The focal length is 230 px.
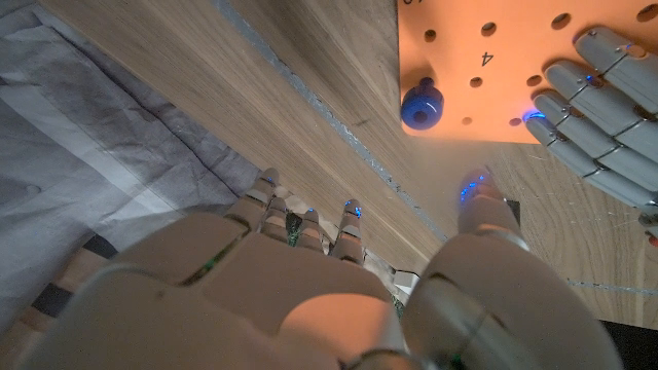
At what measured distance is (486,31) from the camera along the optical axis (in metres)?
0.17

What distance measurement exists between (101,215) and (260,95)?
11.69 inches

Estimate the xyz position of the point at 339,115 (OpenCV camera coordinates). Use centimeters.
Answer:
(0.9, -9.0, 28.8)

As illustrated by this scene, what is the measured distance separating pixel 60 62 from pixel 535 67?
564 mm

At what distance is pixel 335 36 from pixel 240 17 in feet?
0.33

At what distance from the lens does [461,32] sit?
169 millimetres

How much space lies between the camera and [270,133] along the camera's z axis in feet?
1.22

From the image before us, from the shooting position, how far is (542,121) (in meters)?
0.19

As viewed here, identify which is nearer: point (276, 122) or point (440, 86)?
point (440, 86)

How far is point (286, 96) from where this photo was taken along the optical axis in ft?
0.96

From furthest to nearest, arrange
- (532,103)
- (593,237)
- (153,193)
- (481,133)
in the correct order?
1. (153,193)
2. (593,237)
3. (481,133)
4. (532,103)

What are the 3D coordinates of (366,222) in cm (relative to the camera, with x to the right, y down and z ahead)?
(7.7, 6.2, 52.7)

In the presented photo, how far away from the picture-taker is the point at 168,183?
39.9cm

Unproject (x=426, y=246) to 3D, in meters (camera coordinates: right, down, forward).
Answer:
(0.211, 0.111, 0.522)

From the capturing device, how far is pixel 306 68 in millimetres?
250

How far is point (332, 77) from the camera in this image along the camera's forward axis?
0.25 metres

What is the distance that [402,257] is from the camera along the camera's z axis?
2.080ft

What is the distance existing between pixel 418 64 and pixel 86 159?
0.45m

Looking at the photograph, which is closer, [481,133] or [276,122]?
[481,133]

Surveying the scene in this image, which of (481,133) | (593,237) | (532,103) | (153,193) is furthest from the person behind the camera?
(153,193)

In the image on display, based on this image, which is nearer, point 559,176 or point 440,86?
point 440,86

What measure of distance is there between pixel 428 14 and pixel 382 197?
0.28m

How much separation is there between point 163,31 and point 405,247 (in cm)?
57.0
